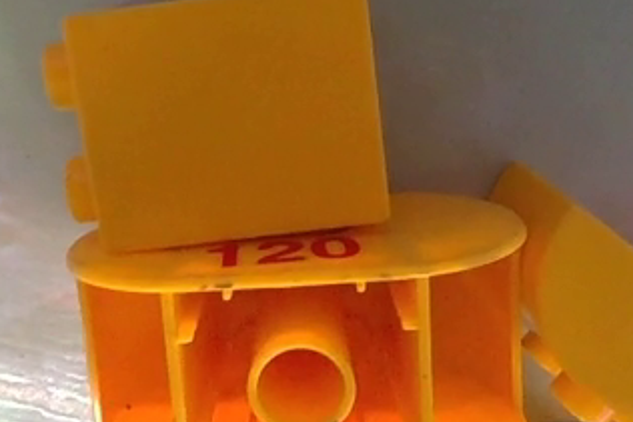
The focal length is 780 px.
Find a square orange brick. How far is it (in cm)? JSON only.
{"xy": [223, 111], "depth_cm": 9.9}
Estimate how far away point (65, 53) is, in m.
0.103
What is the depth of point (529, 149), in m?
0.131
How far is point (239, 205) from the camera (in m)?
0.101
